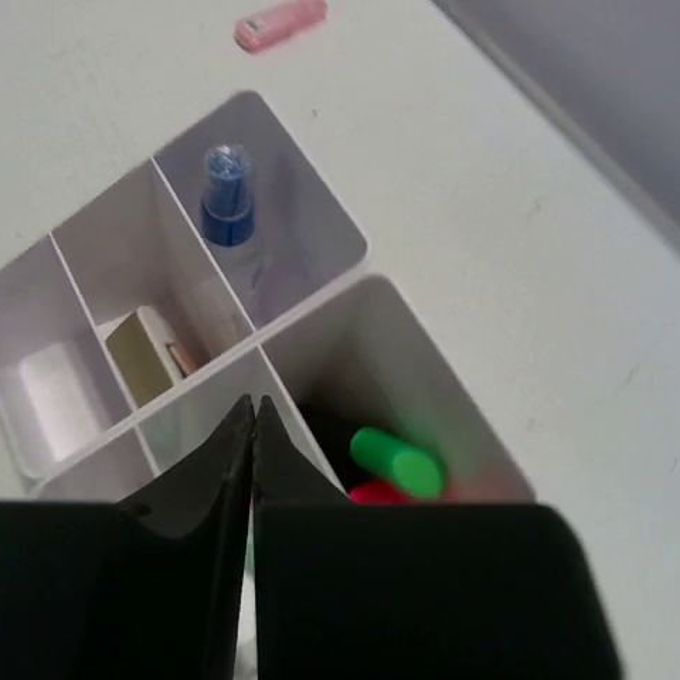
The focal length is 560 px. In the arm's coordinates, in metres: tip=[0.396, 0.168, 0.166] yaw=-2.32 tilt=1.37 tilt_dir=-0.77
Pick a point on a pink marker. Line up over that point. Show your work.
Pink marker: at (269, 27)
Where the gripper would land: (231, 517)
Offset right in the picture ~ 0.011 m
Offset up in the picture ~ 0.375 m
Picture right, in the arm's axes = (cos(yaw), sin(yaw)) = (cos(-2.32), sin(-2.32)) = (-0.681, -0.732)
Picture up, in the arm's axes = (-sin(yaw), cos(yaw)) = (0.732, -0.681)
Move = offset right * picture right + offset up * picture up = 0.011 * (-0.681, -0.732) + 0.375 * (0.732, -0.681) = (0.267, -0.263) m
New position = tip + move = (0.396, 0.168) + (0.267, -0.263) = (0.663, -0.095) m
Distance to move = sqrt(0.267**2 + (-0.263)**2) = 0.375 m
Lined up to begin with (within 0.02 m)? 0.375 >= 0.02, so no
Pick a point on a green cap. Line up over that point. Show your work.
Green cap: at (405, 466)
Where the gripper would land: (231, 517)
Offset right in the picture ~ 0.058 m
Offset up in the picture ~ 0.001 m
Picture right, in the arm's axes = (cos(yaw), sin(yaw)) = (cos(-2.32), sin(-2.32)) = (-0.681, -0.732)
Picture up, in the arm's axes = (-sin(yaw), cos(yaw)) = (0.732, -0.681)
Move = offset right * picture right + offset up * picture up = 0.058 * (-0.681, -0.732) + 0.001 * (0.732, -0.681) = (-0.039, -0.043) m
New position = tip + move = (0.396, 0.168) + (-0.039, -0.043) = (0.357, 0.125) m
Distance to move = sqrt((-0.039)**2 + (-0.043)**2) = 0.058 m
Lined up to begin with (within 0.02 m)? 0.058 >= 0.02, so no
